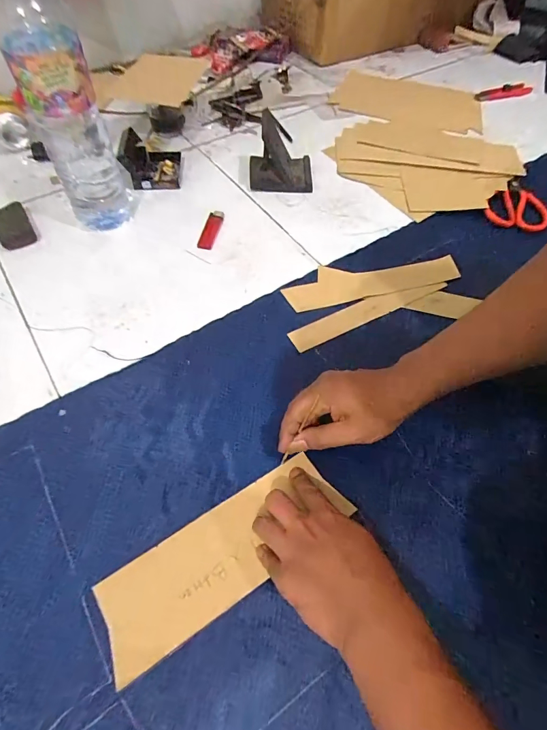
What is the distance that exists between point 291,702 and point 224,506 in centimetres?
16.3

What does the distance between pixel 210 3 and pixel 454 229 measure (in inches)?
37.59

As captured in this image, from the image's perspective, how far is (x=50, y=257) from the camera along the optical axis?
1.866 feet

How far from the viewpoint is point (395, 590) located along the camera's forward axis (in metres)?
0.272

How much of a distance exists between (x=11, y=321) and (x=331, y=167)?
60.1 centimetres

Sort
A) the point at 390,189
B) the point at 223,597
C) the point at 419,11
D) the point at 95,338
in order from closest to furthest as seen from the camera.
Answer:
the point at 223,597
the point at 95,338
the point at 390,189
the point at 419,11

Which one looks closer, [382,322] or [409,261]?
[382,322]

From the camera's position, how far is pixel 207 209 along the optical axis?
63.2cm

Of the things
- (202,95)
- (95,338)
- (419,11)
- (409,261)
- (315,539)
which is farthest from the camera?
(419,11)

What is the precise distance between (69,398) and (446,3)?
4.466ft

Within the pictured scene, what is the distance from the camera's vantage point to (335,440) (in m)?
0.377

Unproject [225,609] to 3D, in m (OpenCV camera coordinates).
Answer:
(-0.043, 0.217, 0.346)

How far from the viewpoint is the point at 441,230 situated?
638 mm

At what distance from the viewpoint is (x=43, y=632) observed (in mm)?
329

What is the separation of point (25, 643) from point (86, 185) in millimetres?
552

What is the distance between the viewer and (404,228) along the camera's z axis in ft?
2.113

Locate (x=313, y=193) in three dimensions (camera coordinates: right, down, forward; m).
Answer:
(0.069, -0.304, 0.674)

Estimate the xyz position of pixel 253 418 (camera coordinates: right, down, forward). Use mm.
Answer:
(-24, 61, 445)

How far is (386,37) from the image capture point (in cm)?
105.8

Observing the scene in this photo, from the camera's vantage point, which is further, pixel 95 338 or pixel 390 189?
pixel 390 189

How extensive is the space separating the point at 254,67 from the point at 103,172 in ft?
1.991

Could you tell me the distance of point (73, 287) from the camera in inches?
21.23

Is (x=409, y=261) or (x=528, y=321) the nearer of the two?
(x=528, y=321)
